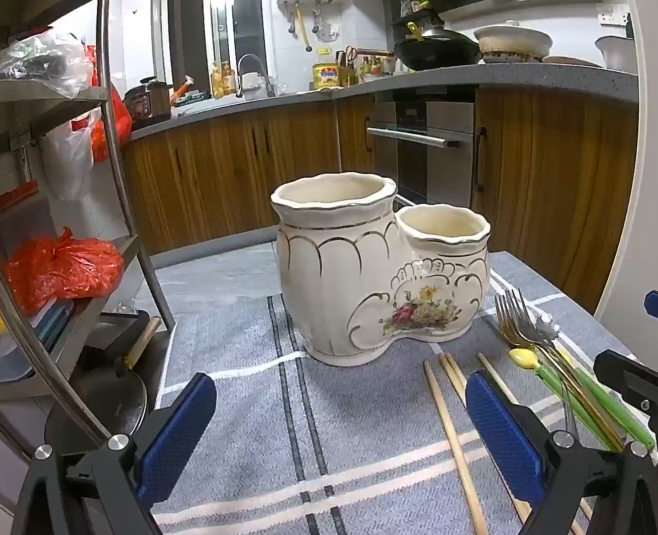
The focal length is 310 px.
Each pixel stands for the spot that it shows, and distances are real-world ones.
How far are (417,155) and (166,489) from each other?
0.952 m

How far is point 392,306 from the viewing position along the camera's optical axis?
21.0cm

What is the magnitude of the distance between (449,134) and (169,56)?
2.031 m

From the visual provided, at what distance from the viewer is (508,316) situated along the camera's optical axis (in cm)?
26.2

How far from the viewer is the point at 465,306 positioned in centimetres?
22.2

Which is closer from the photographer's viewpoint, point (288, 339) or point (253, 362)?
point (253, 362)

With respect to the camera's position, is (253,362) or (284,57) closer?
(253,362)

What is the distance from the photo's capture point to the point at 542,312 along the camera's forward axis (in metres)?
0.263

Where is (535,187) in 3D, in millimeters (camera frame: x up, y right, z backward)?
(157, 380, -470)

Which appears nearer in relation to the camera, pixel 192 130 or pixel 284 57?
pixel 192 130

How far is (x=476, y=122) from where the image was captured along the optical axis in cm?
57.7

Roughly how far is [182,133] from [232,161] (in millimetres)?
310

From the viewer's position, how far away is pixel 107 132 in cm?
59.9

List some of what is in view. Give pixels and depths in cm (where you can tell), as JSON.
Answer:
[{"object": "oven", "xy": [422, 146]}, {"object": "metal shelf rack", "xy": [113, 139], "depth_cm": 61.8}, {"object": "cream ceramic double-pot holder", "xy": [372, 273], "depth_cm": 19.2}]

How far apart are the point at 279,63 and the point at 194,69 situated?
0.599m

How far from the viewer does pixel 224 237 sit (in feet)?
5.358

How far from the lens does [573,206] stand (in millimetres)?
391

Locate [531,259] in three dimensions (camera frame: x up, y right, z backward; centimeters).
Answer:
(2.3, 39.9, -51.9)
